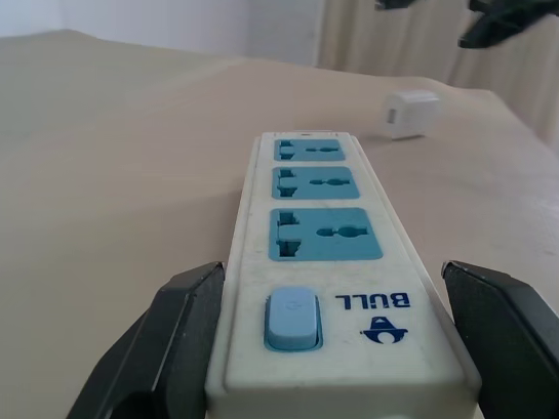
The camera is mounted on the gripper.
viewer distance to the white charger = 0.34 m
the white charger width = 0.04 m
